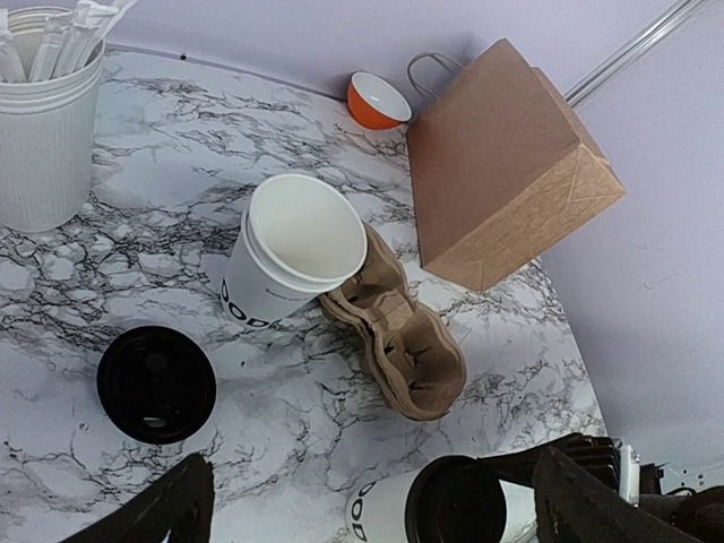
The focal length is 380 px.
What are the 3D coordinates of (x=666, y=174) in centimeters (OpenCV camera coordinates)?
(60.4, -21.1, 59.4)

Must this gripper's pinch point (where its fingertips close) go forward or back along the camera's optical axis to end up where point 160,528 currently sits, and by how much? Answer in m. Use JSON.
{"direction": "back", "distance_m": 0.029}

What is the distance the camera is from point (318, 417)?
0.325 metres

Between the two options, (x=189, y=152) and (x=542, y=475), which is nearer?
(x=542, y=475)

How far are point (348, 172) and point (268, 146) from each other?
121 mm

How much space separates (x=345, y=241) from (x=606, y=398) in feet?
2.353

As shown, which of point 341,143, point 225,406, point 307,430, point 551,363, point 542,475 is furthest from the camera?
point 551,363

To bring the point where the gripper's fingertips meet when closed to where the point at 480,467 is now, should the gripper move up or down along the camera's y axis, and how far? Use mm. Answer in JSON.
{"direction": "down", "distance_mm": 79}

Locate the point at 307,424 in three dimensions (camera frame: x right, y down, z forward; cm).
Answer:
(-5.4, 12.7, 31.4)

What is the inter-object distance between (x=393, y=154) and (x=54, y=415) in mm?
577

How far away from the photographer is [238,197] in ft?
1.269

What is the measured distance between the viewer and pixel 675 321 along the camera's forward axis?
0.578 m

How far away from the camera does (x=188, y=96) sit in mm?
411

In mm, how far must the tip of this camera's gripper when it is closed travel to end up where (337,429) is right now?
252

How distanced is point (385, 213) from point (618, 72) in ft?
2.234

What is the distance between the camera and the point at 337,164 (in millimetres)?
512

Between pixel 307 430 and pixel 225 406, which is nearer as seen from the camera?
pixel 225 406

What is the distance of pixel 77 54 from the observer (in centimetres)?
16.5

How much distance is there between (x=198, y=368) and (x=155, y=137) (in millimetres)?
264

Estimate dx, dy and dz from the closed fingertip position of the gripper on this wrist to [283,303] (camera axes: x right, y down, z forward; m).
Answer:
(-0.063, -0.035, 0.177)

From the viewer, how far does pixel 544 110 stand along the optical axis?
0.381m

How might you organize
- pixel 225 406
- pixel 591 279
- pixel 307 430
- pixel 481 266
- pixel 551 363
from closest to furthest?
pixel 225 406 < pixel 307 430 < pixel 481 266 < pixel 551 363 < pixel 591 279

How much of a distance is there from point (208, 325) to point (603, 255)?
0.763 meters

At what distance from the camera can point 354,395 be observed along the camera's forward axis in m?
0.357

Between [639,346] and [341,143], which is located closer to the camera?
[341,143]

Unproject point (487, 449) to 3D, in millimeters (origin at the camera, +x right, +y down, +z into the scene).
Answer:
(143, 207, 418)

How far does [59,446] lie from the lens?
19.1 centimetres
